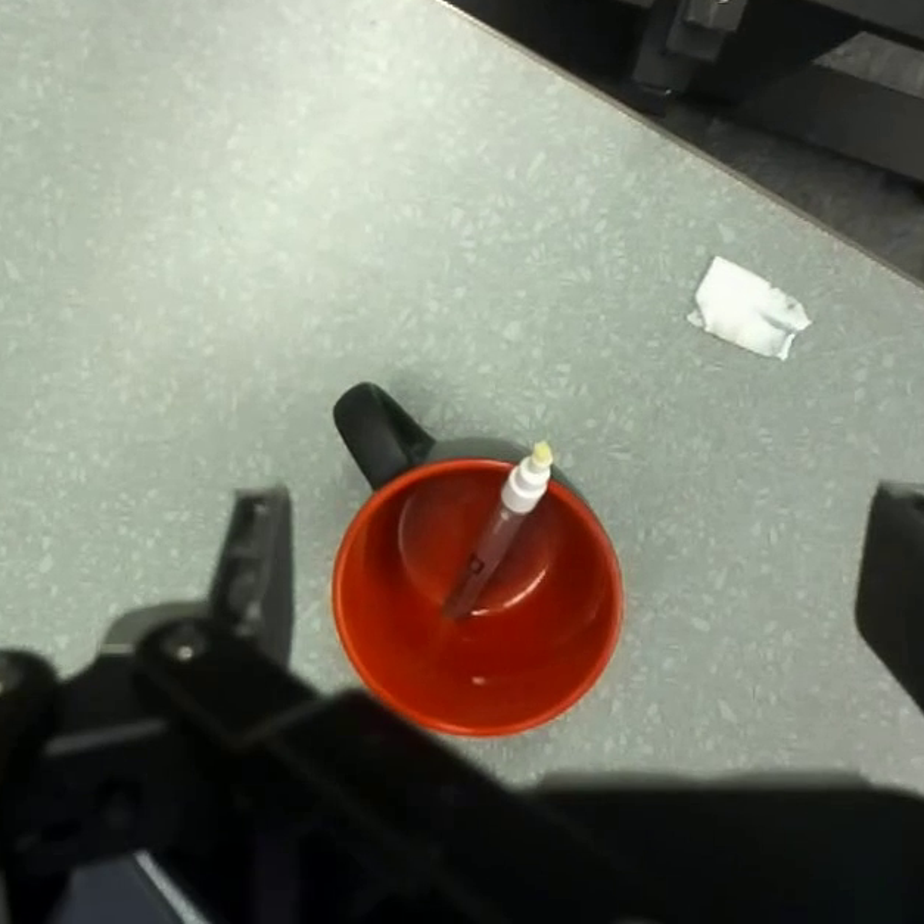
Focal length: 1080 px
The width across the white scrap at column 750, row 308 works out to 2.5 cm.
At full length, the white scrap at column 750, row 308 measures close to 3.9 cm.
The mug at column 482, row 688 is at a depth of 36.5 cm.
Measured from the camera, the closer of the marker at column 506, row 523 and the white scrap at column 750, row 308 is the marker.
The depth of the light grey table at column 6, row 233 is 42.9 cm.
